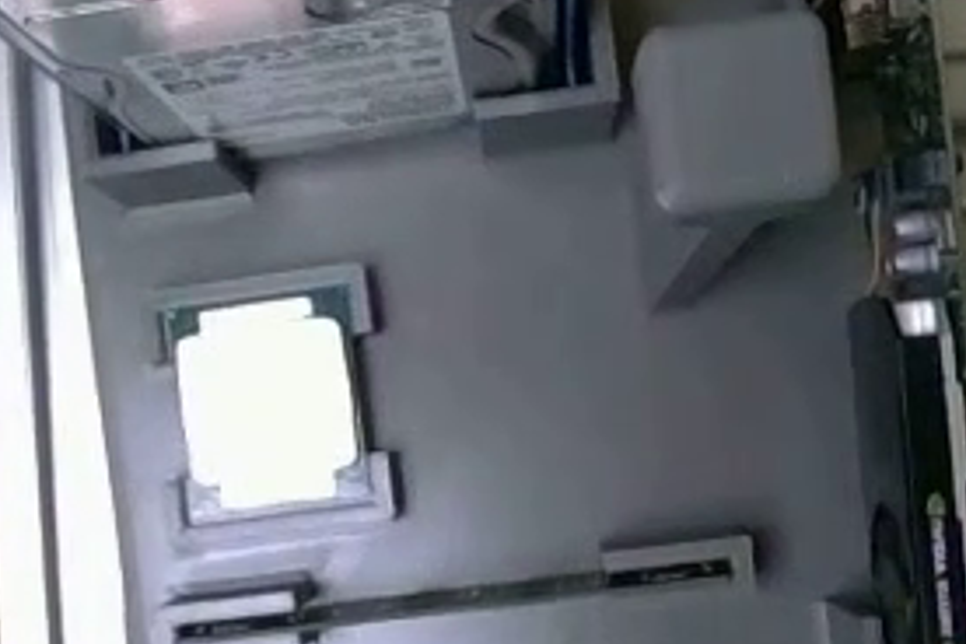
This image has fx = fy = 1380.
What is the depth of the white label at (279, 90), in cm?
29.8
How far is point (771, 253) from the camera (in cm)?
34.1
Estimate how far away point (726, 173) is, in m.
0.21
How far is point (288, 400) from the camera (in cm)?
34.0
